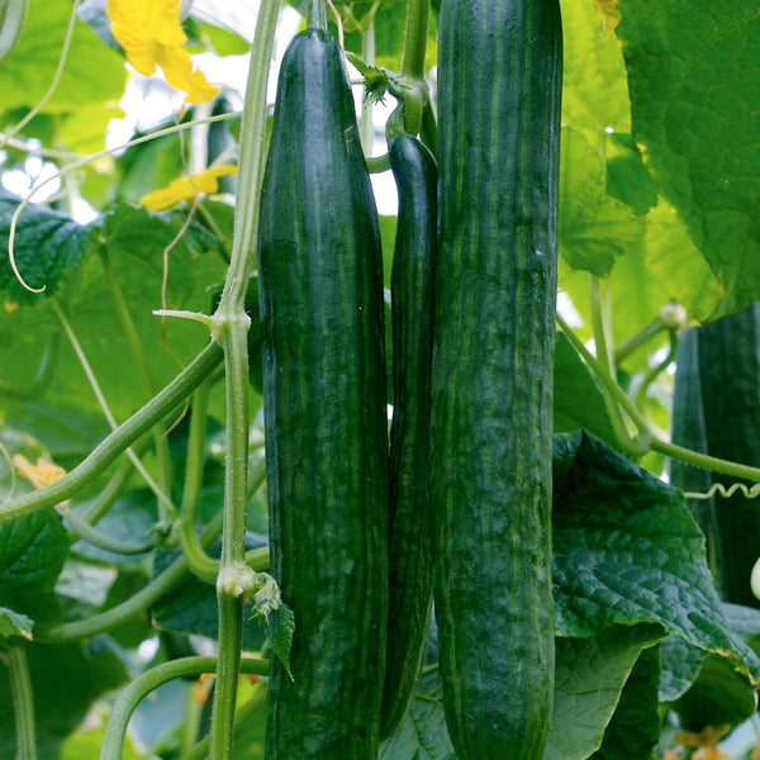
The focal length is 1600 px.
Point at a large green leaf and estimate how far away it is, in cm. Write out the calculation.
Location: (628, 552)
Endpoints: (555, 438), (755, 671)
Span in the image = √((755 - 555)² + (671 - 438)²) = 307 px
Physical span ≈ 13.8 cm
Distance from the camera = focal length × physical span / span in the image = 1600 × 13.8 / 307 = 71.9 cm
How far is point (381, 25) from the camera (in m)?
0.92
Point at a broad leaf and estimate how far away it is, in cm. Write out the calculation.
Location: (590, 210)
Endpoints: (571, 129), (606, 275)
Span in the image = √((606 - 571)² + (275 - 129)²) = 150 px
Physical span ≈ 8.0 cm
Distance from the camera = focal length × physical span / span in the image = 1600 × 8.0 / 150 = 85.3 cm
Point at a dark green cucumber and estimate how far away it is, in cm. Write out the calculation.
Location: (324, 409)
Endpoints: (314, 29), (335, 759)
Span in the image = √((335 - 314)² + (759 - 29)²) = 730 px
Physical span ≈ 27.8 cm
Distance from the camera = focal length × physical span / span in the image = 1600 × 27.8 / 730 = 60.9 cm
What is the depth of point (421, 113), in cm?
67.6
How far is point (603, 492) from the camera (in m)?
0.75
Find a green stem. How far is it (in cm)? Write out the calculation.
Location: (141, 371)
Endpoints: (103, 245), (169, 516)
Span in the image = √((169 - 103)² + (516 - 245)²) = 279 px
Physical span ≈ 15.6 cm
Distance from the camera = focal length × physical span / span in the image = 1600 × 15.6 / 279 = 89.5 cm
